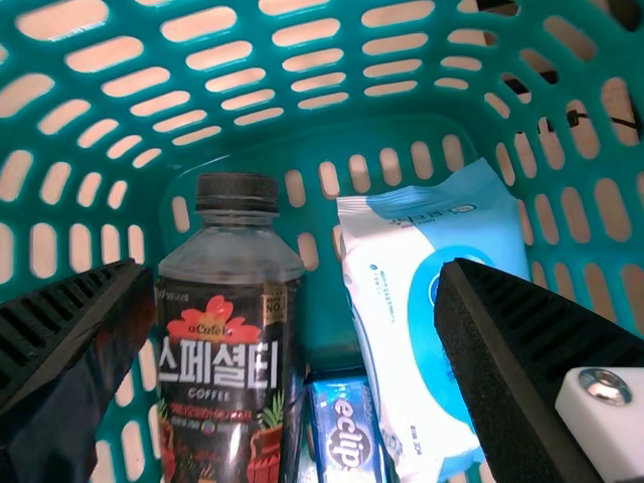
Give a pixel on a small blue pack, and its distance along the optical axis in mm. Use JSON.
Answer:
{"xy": [348, 427], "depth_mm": 200}

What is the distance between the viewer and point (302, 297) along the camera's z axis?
0.651 feet

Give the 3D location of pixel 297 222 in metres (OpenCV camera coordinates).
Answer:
(-0.014, -0.007, 0.229)

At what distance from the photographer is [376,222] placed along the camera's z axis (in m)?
0.188

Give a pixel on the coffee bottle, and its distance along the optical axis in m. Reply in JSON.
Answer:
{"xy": [224, 351], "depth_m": 0.162}

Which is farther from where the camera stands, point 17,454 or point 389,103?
point 389,103

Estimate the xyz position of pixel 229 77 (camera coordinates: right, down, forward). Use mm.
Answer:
(-39, -66, 164)

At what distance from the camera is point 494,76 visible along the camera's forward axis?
0.174 m

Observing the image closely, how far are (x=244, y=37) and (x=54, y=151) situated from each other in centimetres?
9.2

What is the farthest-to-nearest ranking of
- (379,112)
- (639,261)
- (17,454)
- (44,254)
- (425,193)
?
1. (379,112)
2. (425,193)
3. (44,254)
4. (639,261)
5. (17,454)

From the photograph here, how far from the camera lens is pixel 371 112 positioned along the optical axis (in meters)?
0.217

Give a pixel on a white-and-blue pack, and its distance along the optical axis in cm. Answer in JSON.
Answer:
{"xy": [403, 293], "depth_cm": 17.5}

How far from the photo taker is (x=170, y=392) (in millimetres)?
168

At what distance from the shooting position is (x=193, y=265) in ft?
0.555

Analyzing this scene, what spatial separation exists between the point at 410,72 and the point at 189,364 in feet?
0.537

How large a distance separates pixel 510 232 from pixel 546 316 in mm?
100

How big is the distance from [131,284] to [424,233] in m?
0.123

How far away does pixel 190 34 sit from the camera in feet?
0.440

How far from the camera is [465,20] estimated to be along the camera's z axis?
0.148 metres
